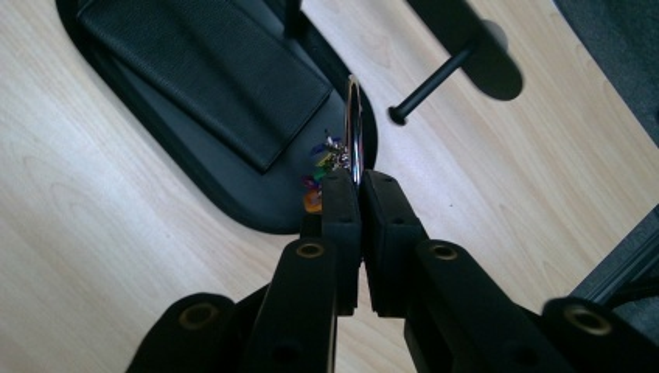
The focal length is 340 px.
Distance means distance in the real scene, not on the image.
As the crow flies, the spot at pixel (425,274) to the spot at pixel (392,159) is 0.255 m.
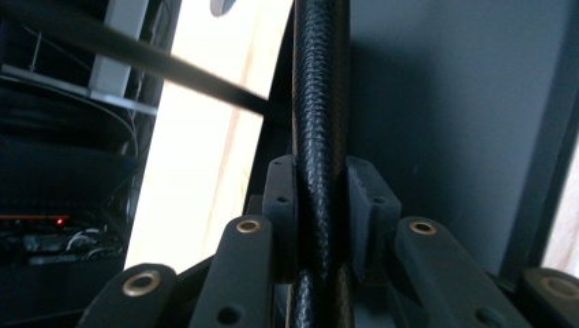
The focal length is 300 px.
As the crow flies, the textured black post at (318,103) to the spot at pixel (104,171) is 1.565 m.
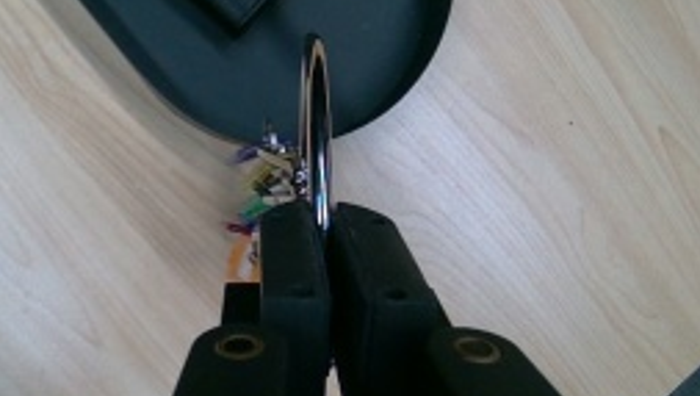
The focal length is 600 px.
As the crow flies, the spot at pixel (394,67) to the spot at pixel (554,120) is 0.093 m.
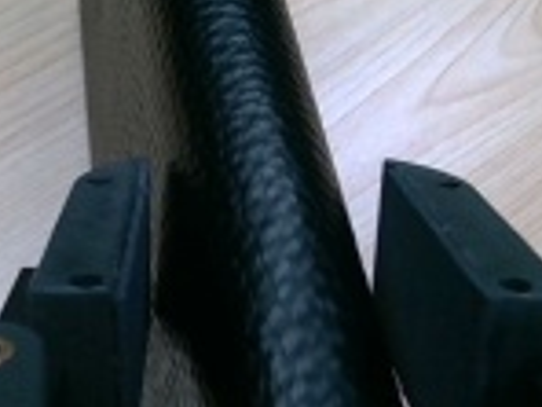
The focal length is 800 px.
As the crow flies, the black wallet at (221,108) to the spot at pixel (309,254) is 0.023 m.
